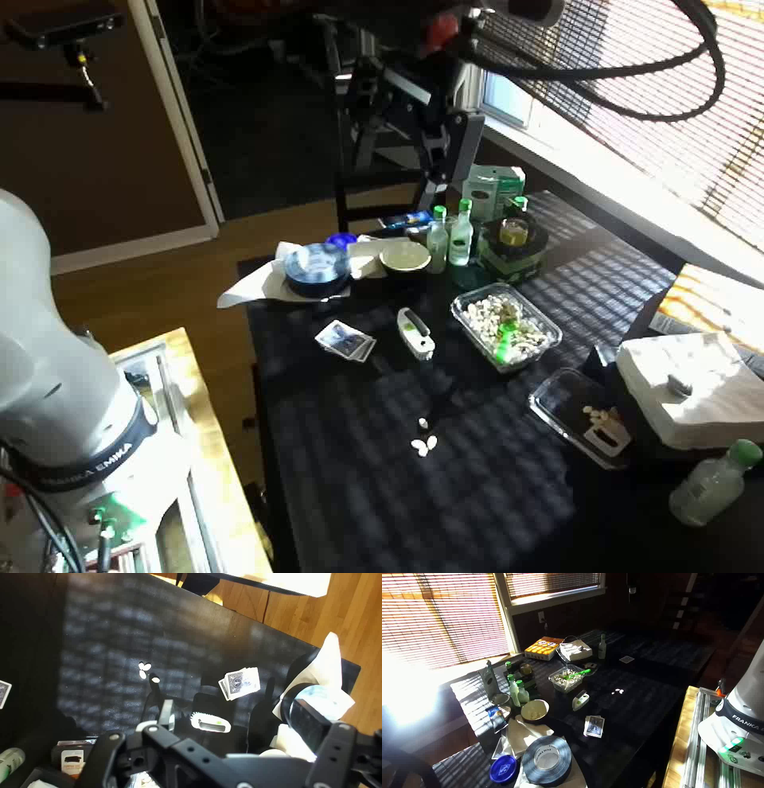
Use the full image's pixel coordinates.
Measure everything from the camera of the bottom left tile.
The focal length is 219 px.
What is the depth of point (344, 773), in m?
0.077
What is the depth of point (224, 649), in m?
0.593
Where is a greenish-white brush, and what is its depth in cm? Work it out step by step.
Pixel: (210, 722)
Edge pixels: (190, 719), (231, 727)
Span in pixels = sqrt((231 - 190)**2 + (727 - 719)**2) = 42 px
True span ~ 11.4 cm
Distance from the camera = focal length * true span / span in pixels = 219 * 11.4 / 42 = 59.4 cm
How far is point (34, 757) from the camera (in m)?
0.548
